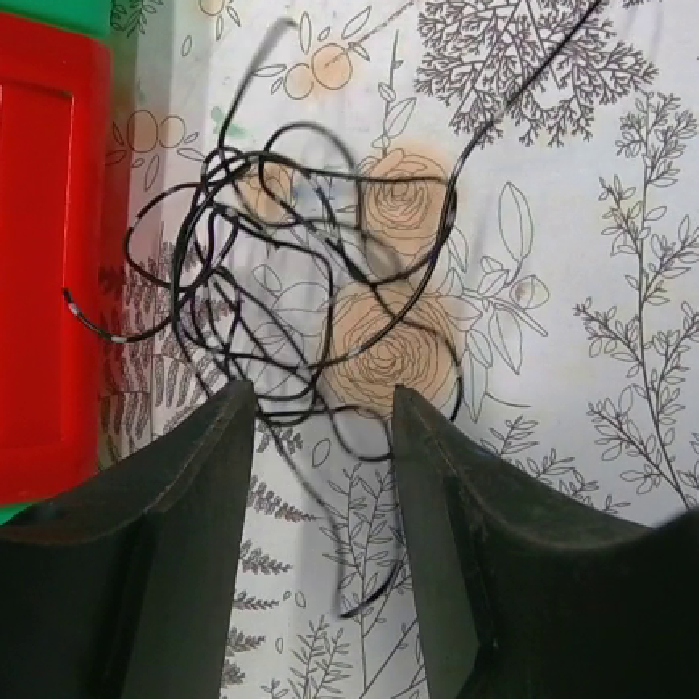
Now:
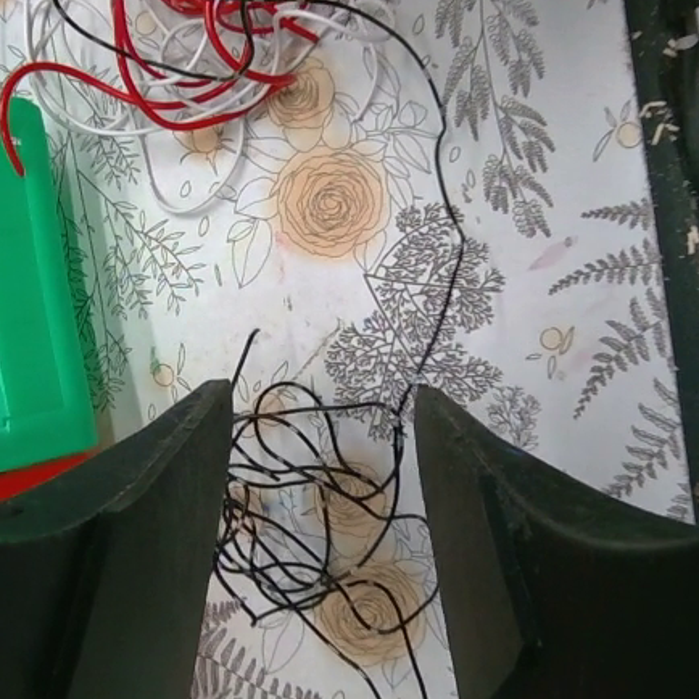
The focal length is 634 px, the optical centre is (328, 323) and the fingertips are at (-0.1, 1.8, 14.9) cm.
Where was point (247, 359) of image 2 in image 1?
out of view
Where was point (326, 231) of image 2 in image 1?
out of view
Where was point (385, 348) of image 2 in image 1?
[505, 10]
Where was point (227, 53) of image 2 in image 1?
out of view
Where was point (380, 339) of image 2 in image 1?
out of view
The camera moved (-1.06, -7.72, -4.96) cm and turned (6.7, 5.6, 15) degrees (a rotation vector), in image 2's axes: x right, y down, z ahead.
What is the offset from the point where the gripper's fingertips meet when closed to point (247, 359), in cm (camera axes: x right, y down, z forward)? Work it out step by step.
Same point in image 1: out of view, so can't triangulate
Depth by eye ≈ 23.1 cm
Right of the camera = (x − centre x) × depth ÷ focal length = (247 − 328) × 23.1 ÷ 634 = -3.0 cm
Down from the camera = (y − centre y) × depth ÷ focal length = (359 − 323) × 23.1 ÷ 634 = 1.3 cm
Offset = (right, down, depth) − fingertips = (-3.0, 1.3, 23.1) − (-0.1, 1.8, 14.9) = (-2.9, -0.5, 8.2) cm
Between the fingers? no
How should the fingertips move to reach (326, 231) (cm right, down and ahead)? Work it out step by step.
Same point in image 1: out of view, so can't triangulate
Depth by eye ≈ 22.6 cm
Right of the camera = (x − centre x) × depth ÷ focal length = (326 − 328) × 22.6 ÷ 634 = -0.1 cm
Down from the camera = (y − centre y) × depth ÷ focal length = (231 − 323) × 22.6 ÷ 634 = -3.3 cm
Offset = (right, down, depth) − fingertips = (-0.1, -3.3, 22.6) − (-0.1, 1.8, 14.9) = (0.0, -5.1, 7.7) cm
Between the fingers? no
